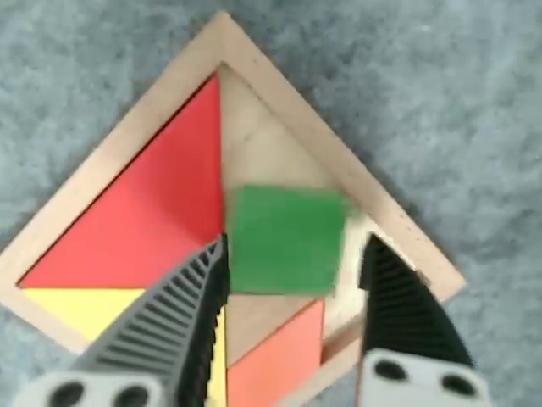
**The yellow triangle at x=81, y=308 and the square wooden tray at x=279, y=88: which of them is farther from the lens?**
the yellow triangle

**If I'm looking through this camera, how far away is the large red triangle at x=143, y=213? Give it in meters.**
0.126 meters

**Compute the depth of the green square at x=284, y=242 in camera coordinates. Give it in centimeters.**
12.5 centimeters

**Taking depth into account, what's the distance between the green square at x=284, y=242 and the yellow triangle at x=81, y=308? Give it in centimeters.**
8.2 centimeters

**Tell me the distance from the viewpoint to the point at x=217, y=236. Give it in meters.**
0.128 meters

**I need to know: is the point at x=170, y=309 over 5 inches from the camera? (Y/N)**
N

